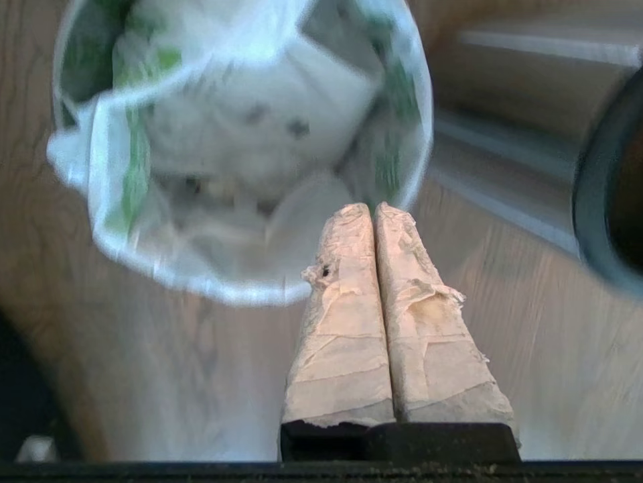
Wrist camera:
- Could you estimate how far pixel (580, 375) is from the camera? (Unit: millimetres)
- 751 millimetres
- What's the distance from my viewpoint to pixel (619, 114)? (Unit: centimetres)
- 25.8 centimetres
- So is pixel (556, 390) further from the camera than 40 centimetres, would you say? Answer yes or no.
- Yes
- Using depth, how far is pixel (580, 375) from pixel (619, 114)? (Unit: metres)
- 0.650 metres
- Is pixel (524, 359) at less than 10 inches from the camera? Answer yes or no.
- No
